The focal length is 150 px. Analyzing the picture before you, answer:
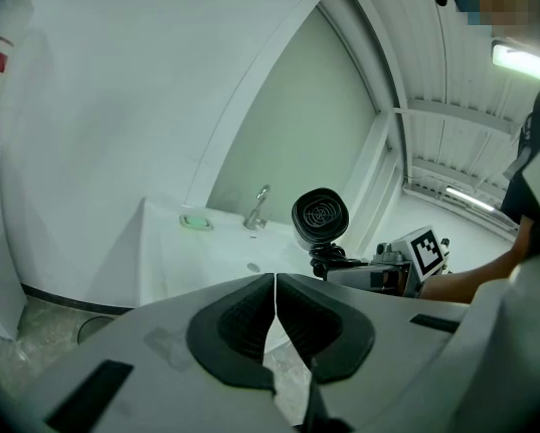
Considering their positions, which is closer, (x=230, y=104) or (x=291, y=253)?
(x=230, y=104)

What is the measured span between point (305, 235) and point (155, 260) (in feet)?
1.182

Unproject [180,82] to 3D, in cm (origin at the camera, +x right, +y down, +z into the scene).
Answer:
(-33.1, -47.9, 37.8)

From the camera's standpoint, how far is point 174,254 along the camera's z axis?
41.2 cm

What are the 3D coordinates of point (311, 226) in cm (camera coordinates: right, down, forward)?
(5.2, 1.2, 18.7)

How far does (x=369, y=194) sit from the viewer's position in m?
2.372

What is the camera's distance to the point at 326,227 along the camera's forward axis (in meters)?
0.180

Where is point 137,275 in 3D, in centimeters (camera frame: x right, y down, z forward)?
(-27.1, 12.8, 24.8)

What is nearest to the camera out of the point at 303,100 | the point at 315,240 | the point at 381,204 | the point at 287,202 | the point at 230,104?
the point at 315,240

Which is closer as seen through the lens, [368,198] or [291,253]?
[291,253]

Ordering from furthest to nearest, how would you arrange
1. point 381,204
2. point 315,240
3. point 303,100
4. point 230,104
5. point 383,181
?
point 381,204
point 383,181
point 303,100
point 230,104
point 315,240

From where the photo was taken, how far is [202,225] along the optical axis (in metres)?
0.595

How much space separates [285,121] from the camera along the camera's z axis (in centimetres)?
85.9

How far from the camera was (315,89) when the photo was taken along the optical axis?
859mm

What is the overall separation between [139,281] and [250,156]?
31.06 inches

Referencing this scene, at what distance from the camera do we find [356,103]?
3.935 ft

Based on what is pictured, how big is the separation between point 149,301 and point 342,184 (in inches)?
73.95

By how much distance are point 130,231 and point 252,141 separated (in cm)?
76.3

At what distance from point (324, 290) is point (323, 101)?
1.334 m

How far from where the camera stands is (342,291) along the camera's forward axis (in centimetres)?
8.0

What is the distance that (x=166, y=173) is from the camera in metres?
0.516

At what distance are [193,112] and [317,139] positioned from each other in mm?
960

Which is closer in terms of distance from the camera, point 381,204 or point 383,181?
point 383,181
